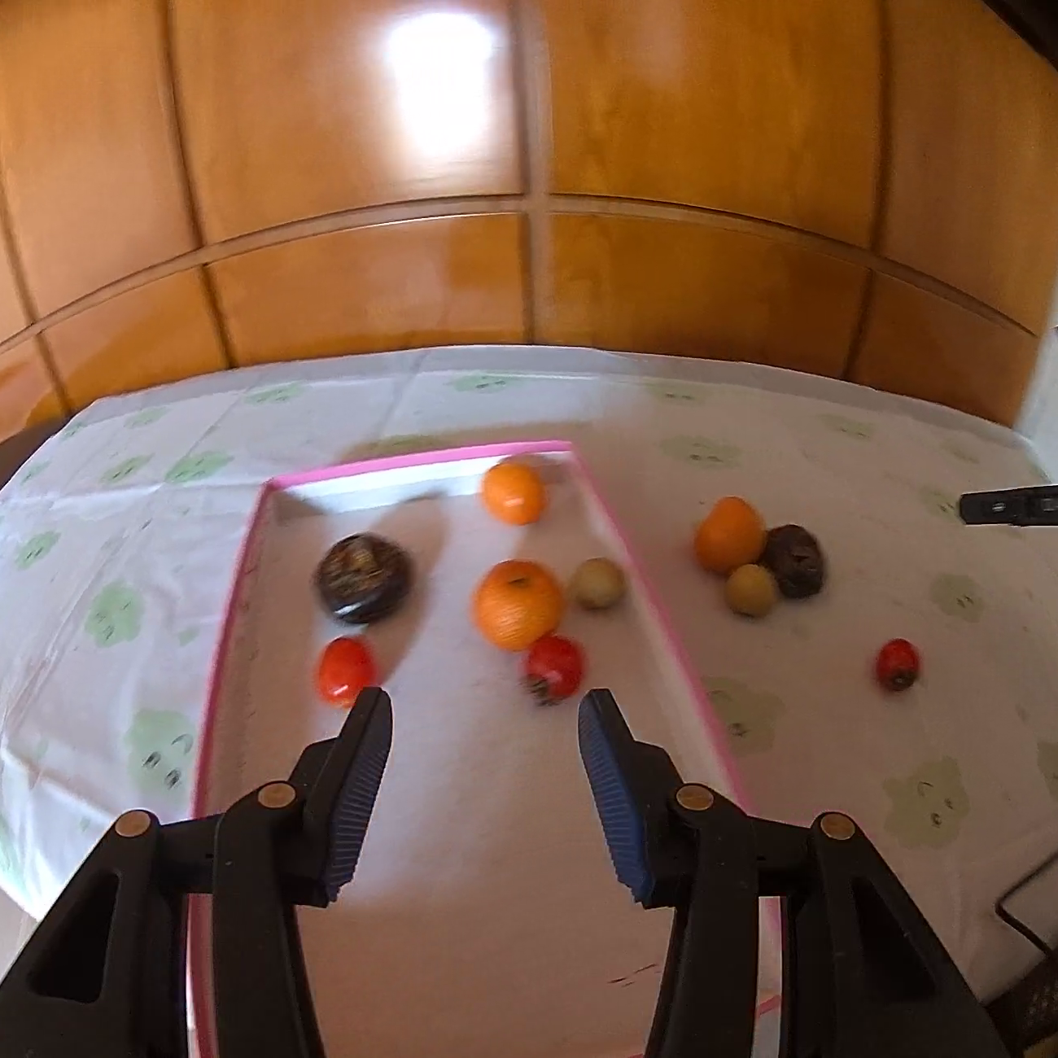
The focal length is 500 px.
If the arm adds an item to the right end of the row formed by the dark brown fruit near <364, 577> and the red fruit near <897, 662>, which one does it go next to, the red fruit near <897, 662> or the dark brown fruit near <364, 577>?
The red fruit

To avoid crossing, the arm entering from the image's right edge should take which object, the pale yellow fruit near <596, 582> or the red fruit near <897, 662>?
The red fruit

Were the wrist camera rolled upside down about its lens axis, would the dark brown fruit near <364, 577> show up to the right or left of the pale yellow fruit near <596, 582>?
Right

